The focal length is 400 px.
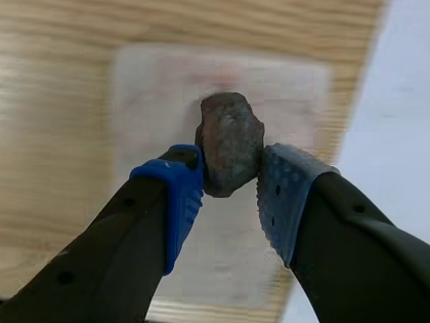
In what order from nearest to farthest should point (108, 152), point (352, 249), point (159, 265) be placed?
1. point (352, 249)
2. point (159, 265)
3. point (108, 152)

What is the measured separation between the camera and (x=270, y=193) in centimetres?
12.7

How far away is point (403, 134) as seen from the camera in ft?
0.43

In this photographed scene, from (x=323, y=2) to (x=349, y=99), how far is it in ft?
0.10

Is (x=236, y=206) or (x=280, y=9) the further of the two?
(x=236, y=206)

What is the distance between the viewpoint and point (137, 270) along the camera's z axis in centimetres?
9.5

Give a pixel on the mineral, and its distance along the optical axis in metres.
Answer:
(229,140), 0.127 metres

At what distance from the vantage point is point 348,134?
0.432ft

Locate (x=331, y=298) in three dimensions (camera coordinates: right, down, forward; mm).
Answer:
(29, 34, 102)

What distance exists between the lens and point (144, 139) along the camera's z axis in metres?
0.12

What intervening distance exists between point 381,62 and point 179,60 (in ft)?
0.19

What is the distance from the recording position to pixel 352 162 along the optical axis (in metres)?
0.14

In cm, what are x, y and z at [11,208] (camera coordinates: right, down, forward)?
(-7.9, 1.8, 15.0)

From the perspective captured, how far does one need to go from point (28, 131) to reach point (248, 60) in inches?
3.07

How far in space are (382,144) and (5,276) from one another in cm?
16.0

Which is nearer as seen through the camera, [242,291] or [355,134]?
[355,134]

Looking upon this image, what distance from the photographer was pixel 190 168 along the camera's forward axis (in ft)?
0.41

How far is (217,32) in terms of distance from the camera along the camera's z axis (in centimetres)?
11.5
